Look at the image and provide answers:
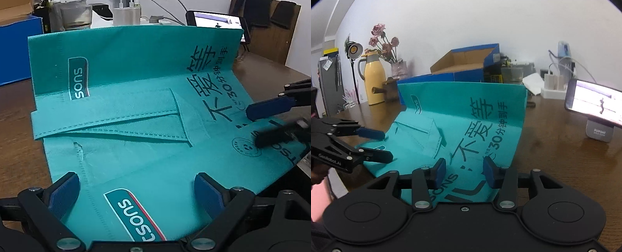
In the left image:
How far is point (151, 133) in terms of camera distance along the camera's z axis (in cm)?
19.4

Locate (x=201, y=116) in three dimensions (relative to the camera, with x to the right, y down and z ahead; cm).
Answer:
(4.5, -1.0, 22.3)

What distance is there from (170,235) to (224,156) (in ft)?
0.29

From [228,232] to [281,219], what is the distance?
21mm

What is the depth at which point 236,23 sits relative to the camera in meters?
0.48

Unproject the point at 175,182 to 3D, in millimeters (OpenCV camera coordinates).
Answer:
(14, 40, 158)

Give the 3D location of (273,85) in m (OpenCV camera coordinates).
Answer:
(0.215, -0.072, 0.370)

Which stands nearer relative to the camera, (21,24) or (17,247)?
(17,247)

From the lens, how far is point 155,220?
0.13 m

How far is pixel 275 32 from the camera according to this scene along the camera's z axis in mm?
902

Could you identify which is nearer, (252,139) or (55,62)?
(55,62)

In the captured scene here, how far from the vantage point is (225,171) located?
17.3 centimetres

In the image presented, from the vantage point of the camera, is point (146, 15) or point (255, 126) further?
point (146, 15)

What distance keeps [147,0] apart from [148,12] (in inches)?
2.08

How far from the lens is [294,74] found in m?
0.44

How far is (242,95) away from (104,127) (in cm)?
17.5

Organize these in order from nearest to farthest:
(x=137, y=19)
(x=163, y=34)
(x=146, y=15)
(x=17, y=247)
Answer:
(x=17, y=247) < (x=163, y=34) < (x=137, y=19) < (x=146, y=15)

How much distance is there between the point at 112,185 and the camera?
150 millimetres

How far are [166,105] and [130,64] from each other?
5.1 cm

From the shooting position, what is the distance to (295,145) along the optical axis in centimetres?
20.3

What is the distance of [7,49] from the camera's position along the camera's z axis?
1.007 feet

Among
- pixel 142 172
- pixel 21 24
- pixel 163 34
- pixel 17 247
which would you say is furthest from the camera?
pixel 21 24

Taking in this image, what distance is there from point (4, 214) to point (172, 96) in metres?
0.18
